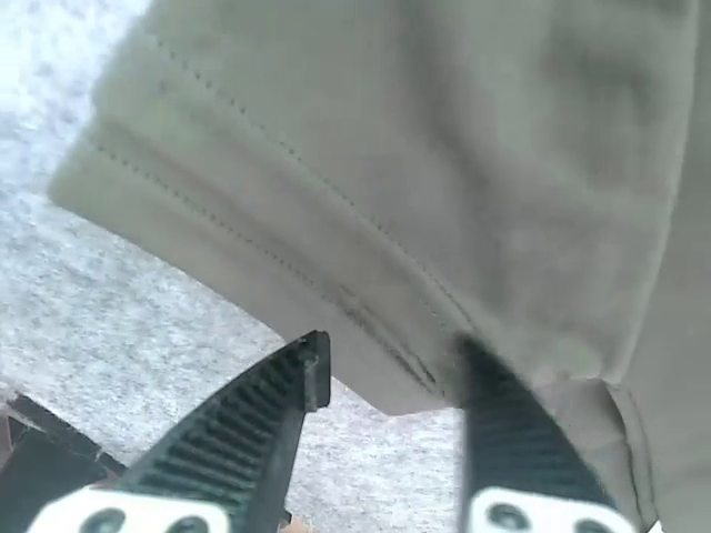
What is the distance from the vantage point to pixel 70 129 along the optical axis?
0.113 m

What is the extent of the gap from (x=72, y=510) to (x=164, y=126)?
68mm

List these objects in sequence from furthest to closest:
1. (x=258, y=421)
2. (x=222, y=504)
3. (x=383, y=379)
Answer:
(x=383, y=379) → (x=258, y=421) → (x=222, y=504)

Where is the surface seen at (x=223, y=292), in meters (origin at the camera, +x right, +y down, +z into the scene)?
(-0.040, 0.007, 0.140)

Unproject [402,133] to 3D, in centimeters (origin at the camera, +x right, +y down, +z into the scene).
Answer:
(0.7, -2.7, 10.2)

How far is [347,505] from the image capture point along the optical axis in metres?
0.234

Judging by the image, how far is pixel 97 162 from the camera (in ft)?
0.369

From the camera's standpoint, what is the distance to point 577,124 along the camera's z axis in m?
0.098

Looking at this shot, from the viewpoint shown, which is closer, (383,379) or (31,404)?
(383,379)

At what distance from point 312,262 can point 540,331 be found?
60 millimetres

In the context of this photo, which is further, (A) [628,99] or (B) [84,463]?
(B) [84,463]

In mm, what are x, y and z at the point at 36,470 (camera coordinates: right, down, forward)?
(-132, 81, 200)

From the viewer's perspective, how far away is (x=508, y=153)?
0.329 ft

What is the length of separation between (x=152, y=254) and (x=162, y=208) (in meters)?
0.023

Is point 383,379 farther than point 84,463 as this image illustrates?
No

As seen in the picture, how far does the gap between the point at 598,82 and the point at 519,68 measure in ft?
0.050

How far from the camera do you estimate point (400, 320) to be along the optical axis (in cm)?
13.2

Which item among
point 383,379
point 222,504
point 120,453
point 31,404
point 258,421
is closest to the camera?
point 222,504

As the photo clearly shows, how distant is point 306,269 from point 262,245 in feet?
0.039

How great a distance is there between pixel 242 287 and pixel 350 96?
2.43 inches

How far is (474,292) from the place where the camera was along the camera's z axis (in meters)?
0.126

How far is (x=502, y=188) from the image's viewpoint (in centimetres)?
10.6

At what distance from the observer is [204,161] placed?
4.05 inches
